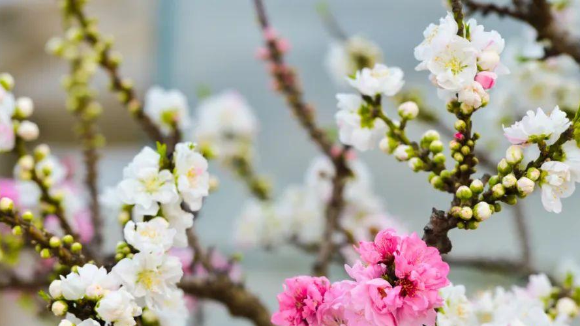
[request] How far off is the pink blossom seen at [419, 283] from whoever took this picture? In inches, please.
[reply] ~20.4 inches
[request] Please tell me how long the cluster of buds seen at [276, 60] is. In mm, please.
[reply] ~50 millimetres
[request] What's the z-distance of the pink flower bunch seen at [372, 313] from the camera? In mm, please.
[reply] ~512 millimetres
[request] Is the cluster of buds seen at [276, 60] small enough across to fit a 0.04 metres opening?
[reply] Yes
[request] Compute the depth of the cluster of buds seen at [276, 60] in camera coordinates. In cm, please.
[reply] ~83.8 centimetres
